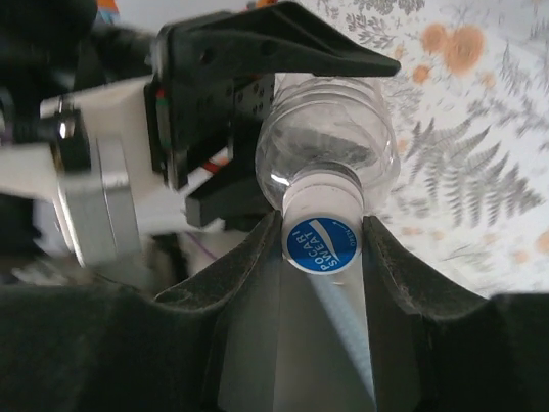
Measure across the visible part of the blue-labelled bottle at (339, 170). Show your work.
True size ≈ 6.9 cm
Opposite edges: (262, 189), (397, 157)
Apparent size = √((397 − 262)² + (189 − 157)²) = 139 px
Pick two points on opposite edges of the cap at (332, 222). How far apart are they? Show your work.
True size ≈ 2.8 cm
Opposite edges: (283, 222), (362, 222)
Apparent size = 362 − 283 = 79 px
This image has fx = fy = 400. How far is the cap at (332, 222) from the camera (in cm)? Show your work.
Depth = focal length × true size / apparent size = 400 × 2.8 / 79 = 14.2 cm
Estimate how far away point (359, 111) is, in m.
0.190
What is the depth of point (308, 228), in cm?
12.4
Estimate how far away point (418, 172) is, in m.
0.437
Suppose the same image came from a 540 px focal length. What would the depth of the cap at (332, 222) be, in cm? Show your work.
Depth = focal length × true size / apparent size = 540 × 2.8 / 79 = 19.1 cm
